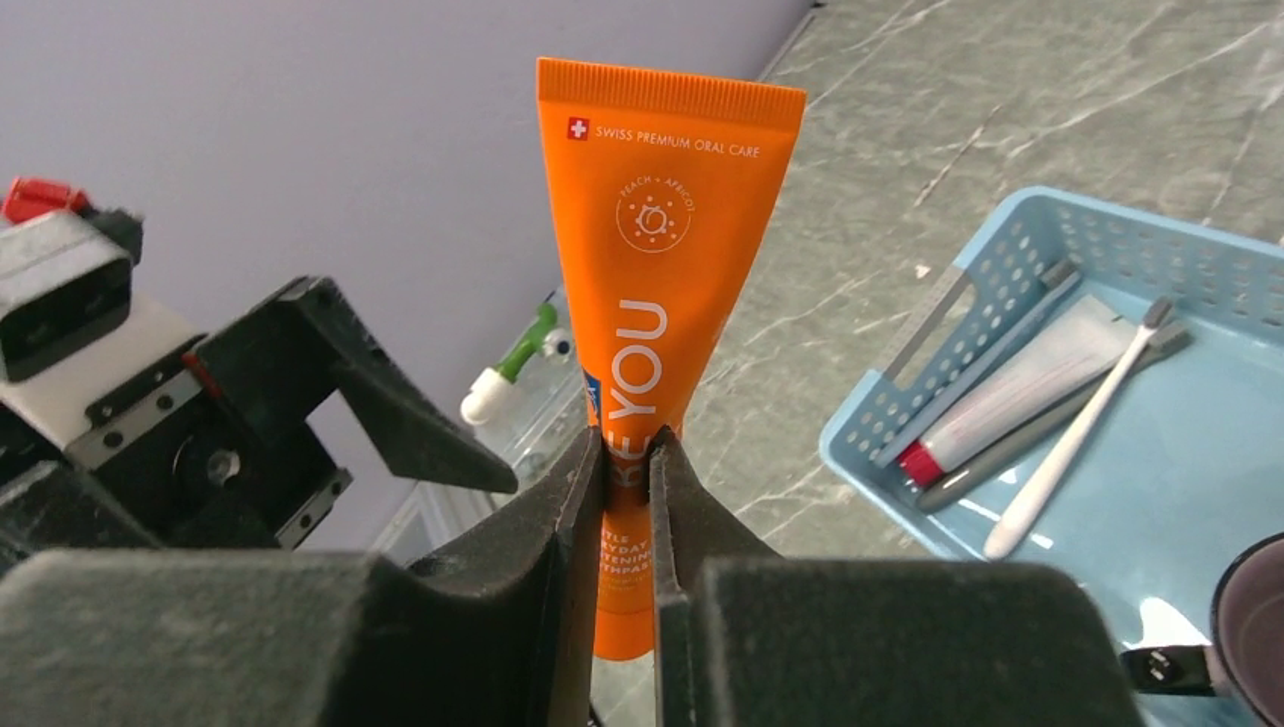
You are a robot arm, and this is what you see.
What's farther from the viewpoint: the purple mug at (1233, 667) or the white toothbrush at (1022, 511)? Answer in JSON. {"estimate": "white toothbrush"}
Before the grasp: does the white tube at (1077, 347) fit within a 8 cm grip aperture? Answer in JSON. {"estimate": true}
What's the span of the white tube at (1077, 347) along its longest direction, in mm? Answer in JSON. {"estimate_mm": 159}
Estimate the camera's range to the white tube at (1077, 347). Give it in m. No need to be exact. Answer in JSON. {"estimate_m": 0.40}
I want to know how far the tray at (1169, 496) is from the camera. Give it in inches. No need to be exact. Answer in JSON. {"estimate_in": 14}
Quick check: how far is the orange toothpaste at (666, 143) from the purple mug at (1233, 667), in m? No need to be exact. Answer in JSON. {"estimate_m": 0.30}
